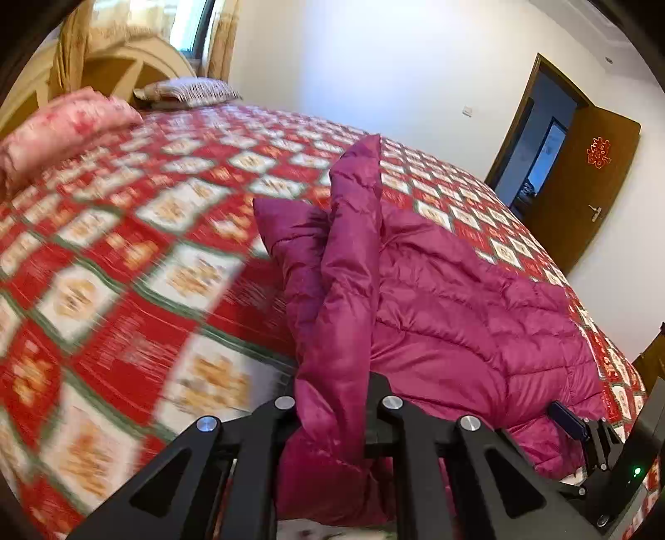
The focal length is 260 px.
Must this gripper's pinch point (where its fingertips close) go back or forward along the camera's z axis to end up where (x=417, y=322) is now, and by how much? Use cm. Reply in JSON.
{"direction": "forward", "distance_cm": 6.3}

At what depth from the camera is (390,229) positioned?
271mm

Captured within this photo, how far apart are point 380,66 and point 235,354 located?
6.943 ft

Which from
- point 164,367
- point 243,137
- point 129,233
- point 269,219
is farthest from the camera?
point 243,137

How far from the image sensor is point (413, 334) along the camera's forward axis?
0.615 feet

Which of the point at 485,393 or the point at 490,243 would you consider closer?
the point at 485,393

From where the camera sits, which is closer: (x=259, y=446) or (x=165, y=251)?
(x=259, y=446)

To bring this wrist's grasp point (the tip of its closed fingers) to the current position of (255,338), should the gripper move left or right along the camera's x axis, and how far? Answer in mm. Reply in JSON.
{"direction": "left", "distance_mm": 64}

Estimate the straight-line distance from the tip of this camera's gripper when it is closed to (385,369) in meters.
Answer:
0.05

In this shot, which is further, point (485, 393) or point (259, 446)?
point (485, 393)

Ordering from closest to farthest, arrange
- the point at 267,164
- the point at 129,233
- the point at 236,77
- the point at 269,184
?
the point at 129,233 → the point at 269,184 → the point at 267,164 → the point at 236,77

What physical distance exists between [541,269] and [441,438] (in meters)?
0.69

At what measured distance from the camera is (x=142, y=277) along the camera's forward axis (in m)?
0.20

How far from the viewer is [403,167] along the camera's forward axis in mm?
751

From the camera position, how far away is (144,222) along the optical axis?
0.823 ft

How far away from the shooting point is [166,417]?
0.13m

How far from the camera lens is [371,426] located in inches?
3.03

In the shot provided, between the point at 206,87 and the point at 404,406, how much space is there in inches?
62.95

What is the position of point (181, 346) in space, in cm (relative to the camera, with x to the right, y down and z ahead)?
(-12.0, 4.8, 16.8)

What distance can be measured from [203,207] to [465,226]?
1.718 ft

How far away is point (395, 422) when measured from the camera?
0.07 meters

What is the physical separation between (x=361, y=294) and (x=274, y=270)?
0.16 m

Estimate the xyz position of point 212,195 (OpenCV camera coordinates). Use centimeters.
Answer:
(-18.8, -13.6, 34.0)

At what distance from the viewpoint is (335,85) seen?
153.4 cm

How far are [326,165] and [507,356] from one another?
1.734ft

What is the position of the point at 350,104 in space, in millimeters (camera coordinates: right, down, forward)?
(113, -1393, 1623)

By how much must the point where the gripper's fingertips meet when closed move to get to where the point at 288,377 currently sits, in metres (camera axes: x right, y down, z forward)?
(-0.035, 0.035, 0.049)
